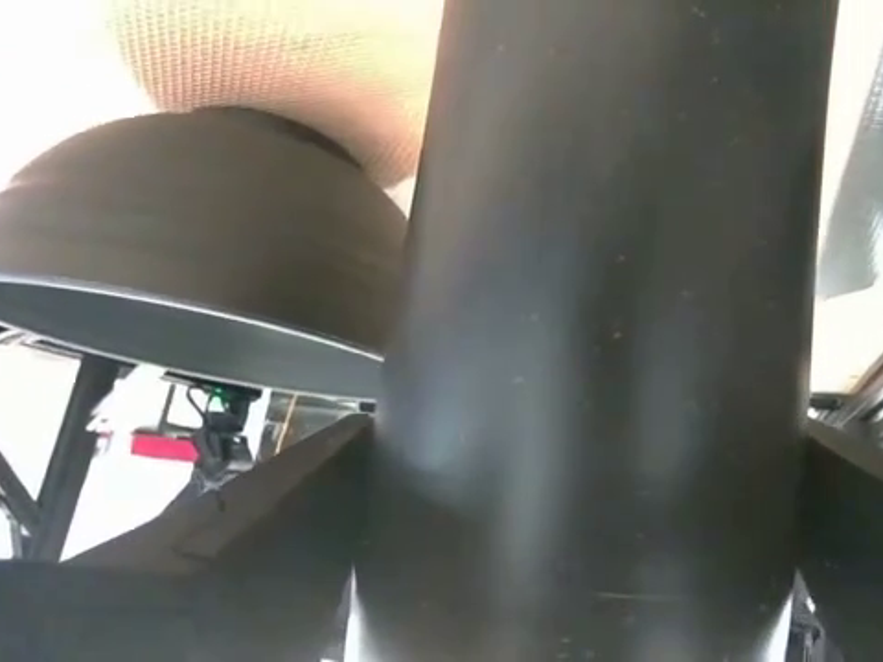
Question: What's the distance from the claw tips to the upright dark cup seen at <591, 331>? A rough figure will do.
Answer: 4 cm

